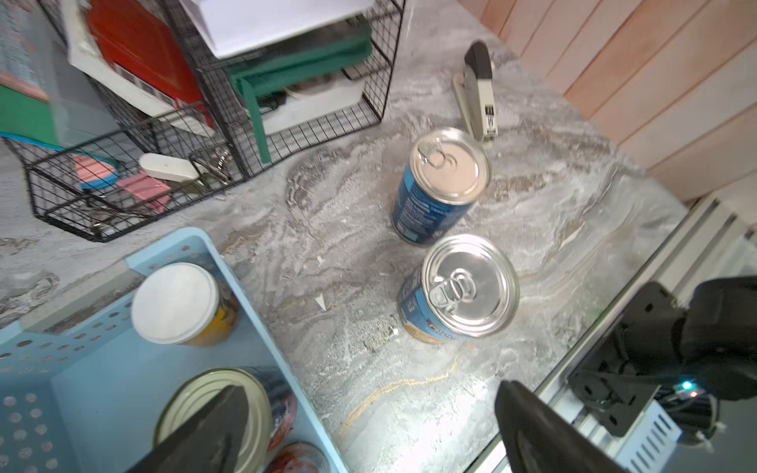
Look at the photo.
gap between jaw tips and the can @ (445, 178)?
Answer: 20.7 cm
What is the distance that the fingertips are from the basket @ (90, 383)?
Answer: 33.6 cm
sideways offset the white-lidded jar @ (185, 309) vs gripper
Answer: 15.6 cm left
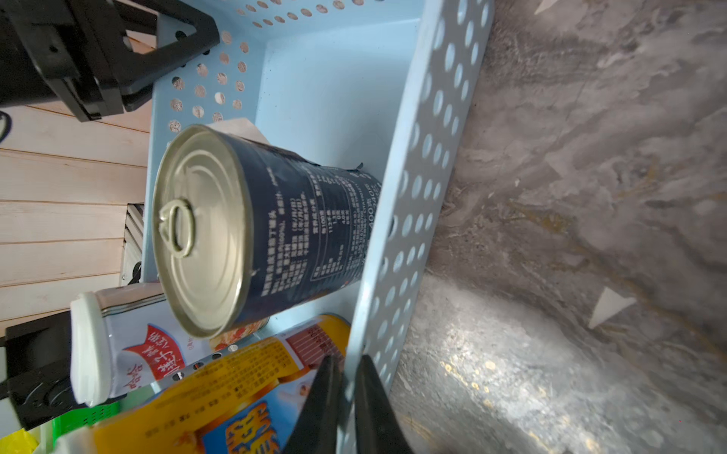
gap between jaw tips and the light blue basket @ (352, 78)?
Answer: 16.1 cm
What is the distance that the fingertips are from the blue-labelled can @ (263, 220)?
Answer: 6.1 cm
